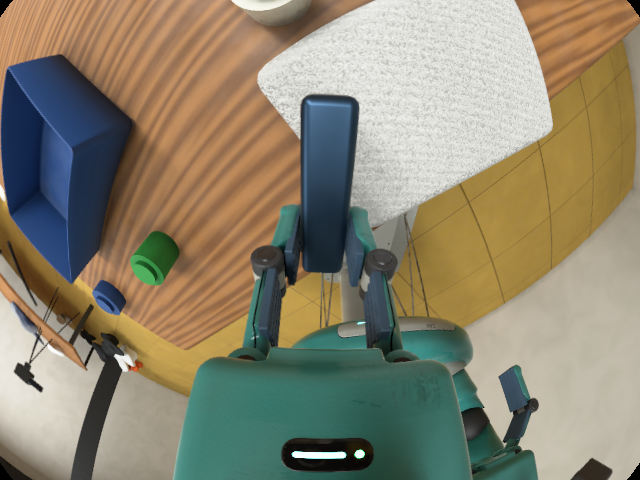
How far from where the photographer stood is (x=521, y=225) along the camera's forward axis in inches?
46.39

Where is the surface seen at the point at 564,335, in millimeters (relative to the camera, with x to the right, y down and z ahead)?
(2036, 795, 1067)

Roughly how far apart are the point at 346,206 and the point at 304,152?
35 millimetres

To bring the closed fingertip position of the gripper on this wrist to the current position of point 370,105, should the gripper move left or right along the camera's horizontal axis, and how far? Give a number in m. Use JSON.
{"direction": "right", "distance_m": 0.039}

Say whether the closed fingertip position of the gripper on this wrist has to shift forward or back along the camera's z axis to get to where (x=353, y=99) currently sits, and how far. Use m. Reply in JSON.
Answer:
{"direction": "back", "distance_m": 0.050}

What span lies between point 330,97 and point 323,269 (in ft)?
0.317

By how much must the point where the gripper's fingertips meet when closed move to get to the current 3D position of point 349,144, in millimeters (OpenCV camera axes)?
(11, -40, -39)

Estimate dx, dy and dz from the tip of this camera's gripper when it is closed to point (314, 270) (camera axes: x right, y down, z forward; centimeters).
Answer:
(-0.6, 2.1, 0.8)

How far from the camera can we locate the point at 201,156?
228mm

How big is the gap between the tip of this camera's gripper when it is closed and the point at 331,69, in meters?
0.132

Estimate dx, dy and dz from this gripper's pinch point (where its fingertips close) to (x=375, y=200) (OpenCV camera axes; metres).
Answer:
(0.052, -0.036, 0.086)

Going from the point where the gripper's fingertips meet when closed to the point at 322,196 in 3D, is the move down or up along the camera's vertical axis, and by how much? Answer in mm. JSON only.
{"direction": "up", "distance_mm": 19}

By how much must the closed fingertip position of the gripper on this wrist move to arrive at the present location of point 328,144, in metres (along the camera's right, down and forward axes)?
(0.002, -0.039, -0.039)

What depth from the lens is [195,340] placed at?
50.1 centimetres

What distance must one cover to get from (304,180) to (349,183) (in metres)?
0.022

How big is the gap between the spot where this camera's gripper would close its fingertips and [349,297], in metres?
0.829

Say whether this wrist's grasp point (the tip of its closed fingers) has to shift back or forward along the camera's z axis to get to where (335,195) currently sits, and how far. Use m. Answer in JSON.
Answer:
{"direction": "back", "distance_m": 0.023}

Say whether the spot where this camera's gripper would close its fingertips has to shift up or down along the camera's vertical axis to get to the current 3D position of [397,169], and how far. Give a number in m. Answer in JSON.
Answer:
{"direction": "up", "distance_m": 0.062}

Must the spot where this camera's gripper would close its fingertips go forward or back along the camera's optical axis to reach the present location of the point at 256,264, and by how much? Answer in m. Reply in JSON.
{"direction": "back", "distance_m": 0.039}

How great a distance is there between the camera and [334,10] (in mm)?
139
